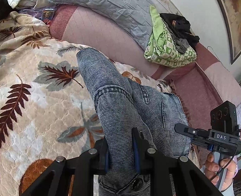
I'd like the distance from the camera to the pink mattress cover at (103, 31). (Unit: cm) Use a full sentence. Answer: The depth of the pink mattress cover at (103, 31) is 44.4 cm.
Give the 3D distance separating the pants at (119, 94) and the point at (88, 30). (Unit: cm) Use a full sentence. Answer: distance from the pants at (119, 94) to the point at (88, 30) is roughly 46.3 cm
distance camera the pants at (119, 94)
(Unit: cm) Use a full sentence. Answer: The camera is separated from the pants at (119, 94) by 10.4 cm.
